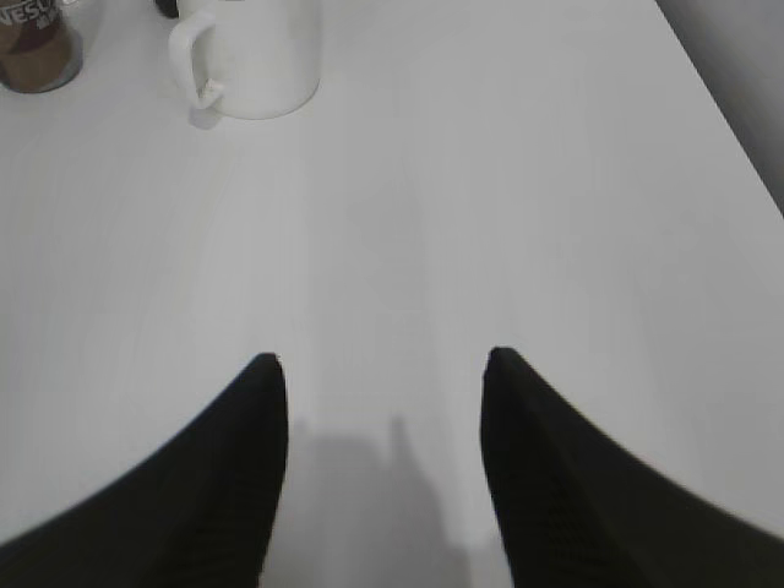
If we only count the gripper's forward direction, how far is the white mug seen at (251, 56) from the fingertips?
1. 30 centimetres
2. 43 centimetres
Answer:
1.
What's the sideways correction so the jaws line up with the white mug seen at (251, 56)?
1. right: 8 centimetres
2. left: 8 centimetres
Answer:
2.
